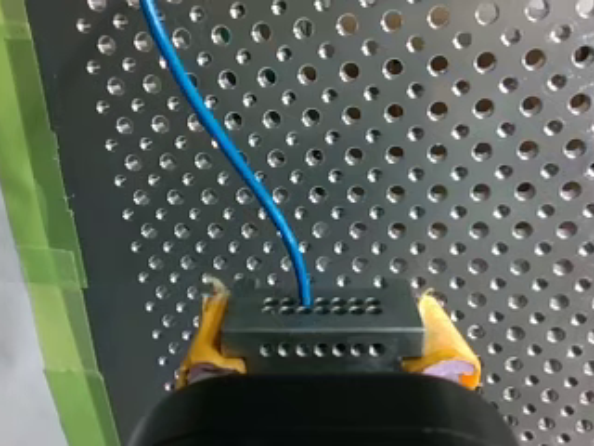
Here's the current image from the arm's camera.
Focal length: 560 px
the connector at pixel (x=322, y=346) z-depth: 121 millimetres
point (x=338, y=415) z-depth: 80 millimetres
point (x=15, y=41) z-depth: 293 millimetres
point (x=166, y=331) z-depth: 347 millimetres
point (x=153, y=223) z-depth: 318 millimetres
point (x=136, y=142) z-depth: 300 millimetres
